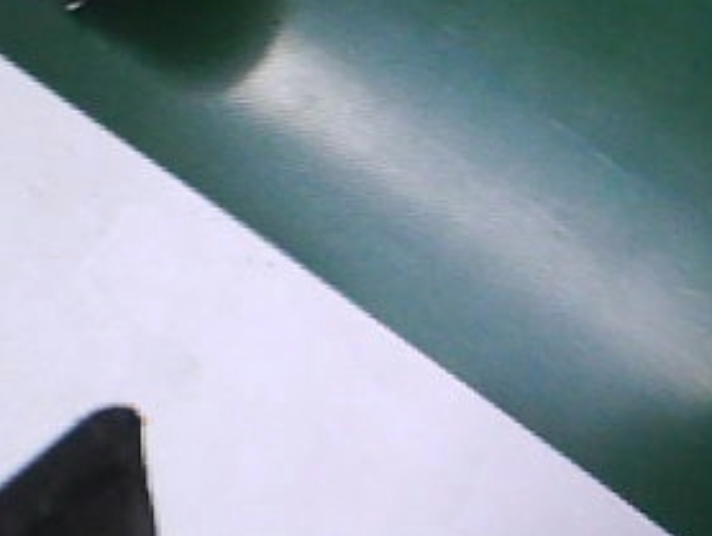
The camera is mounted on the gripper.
1. Give me the range from the camera to point column 75, row 265. I need it in cm. Digits only.
37.6
2. Point column 347, row 98 to point column 549, row 473, how far? I need it in cm. Digits only.
11.6
3. In terms of distance from the camera, does point column 336, row 373 exceed point column 697, row 21?
yes
4. How far does point column 347, row 98 lie from the point of view of this shot? I need it in cm. Digits only.
28.8
5. What distance separates point column 549, row 473 from the camera? I need it in cm. Digits only.
33.5
6. From this vantage point, how far off is point column 651, row 339? I need it in cm. Digits only.
26.4
